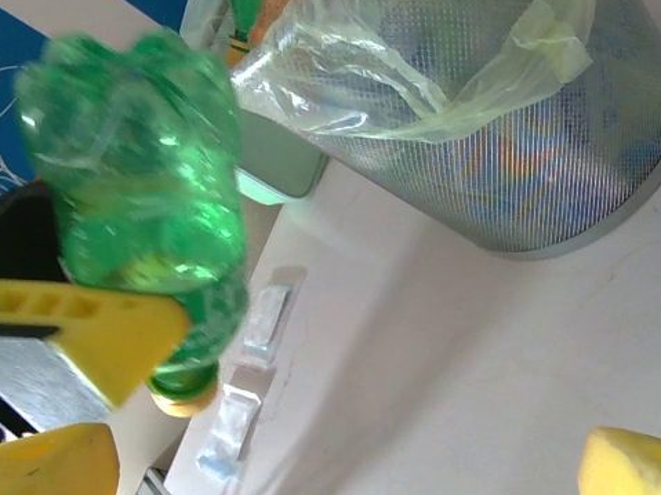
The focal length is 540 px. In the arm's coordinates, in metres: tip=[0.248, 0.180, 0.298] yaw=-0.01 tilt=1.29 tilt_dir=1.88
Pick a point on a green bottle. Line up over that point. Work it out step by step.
Green bottle: at (130, 133)
Where the gripper would land: below the picture
Gap right in the picture ≈ -0.042 m
Gap up in the picture ≈ 0.088 m
Picture right, in the arm's axes = (cos(yaw), sin(yaw)) = (cos(-0.01), sin(-0.01)) = (1.000, -0.010)
Picture up, in the arm's axes = (-sin(yaw), cos(yaw)) = (0.010, 1.000)
Move = gap right × picture right + gap up × picture up = -0.042 × (1.000, -0.010) + 0.088 × (0.010, 1.000) = (-0.041, 0.088) m
Goal = tip + move = (0.248, 0.180) + (-0.041, 0.088) = (0.207, 0.268) m
Length of the move = √((-0.041)² + 0.088²) = 0.097 m
Lined up before the move (within 0.02 m)? 0.097 ≥ 0.02, so no
